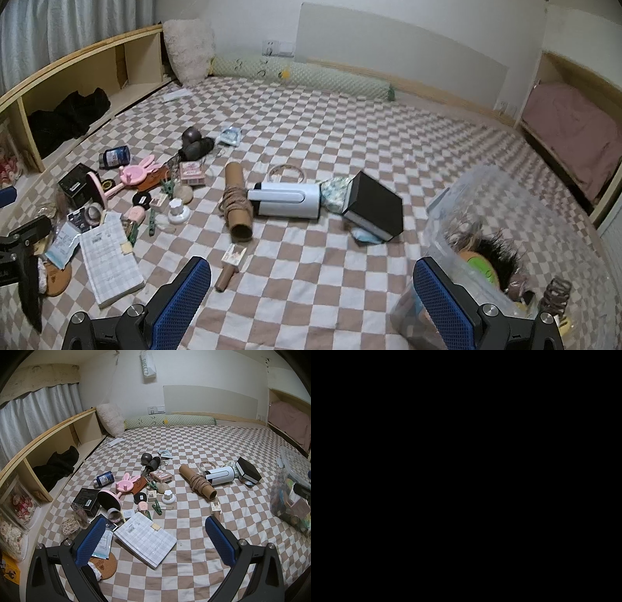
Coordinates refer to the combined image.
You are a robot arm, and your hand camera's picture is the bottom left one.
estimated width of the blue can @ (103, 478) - 5.3 cm
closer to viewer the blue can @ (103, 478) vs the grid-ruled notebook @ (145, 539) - the grid-ruled notebook
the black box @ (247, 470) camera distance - 38.1 cm
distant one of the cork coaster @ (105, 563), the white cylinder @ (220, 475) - the white cylinder
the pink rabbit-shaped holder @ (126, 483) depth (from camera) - 48.0 cm
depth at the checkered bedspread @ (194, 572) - 22.3 cm
